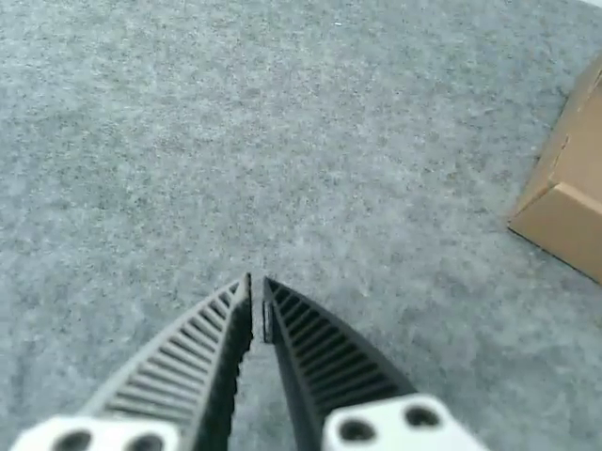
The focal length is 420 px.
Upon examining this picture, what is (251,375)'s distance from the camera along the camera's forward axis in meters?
0.166

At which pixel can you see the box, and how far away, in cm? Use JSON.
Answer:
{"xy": [569, 193], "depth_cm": 19.4}

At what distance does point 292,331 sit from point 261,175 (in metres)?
0.118

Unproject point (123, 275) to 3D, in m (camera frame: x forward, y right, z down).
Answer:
(0.182, -0.076, 0.020)

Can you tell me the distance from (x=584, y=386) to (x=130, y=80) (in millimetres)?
266

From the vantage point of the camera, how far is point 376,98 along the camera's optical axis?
9.44 inches

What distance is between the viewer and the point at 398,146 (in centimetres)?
22.5

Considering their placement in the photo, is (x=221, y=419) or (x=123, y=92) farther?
(x=123, y=92)

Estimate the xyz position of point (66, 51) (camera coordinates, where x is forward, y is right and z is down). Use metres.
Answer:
(0.243, -0.134, -0.101)

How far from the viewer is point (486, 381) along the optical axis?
0.176 meters

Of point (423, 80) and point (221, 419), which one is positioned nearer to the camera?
point (221, 419)

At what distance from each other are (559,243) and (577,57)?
5.56 inches

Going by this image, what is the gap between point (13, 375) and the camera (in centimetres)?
16.1

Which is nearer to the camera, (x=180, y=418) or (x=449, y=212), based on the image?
(x=180, y=418)

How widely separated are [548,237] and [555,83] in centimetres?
10.9

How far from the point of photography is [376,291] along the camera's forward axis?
187mm

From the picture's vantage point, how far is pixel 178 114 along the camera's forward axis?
0.226m

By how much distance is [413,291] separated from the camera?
0.189 metres
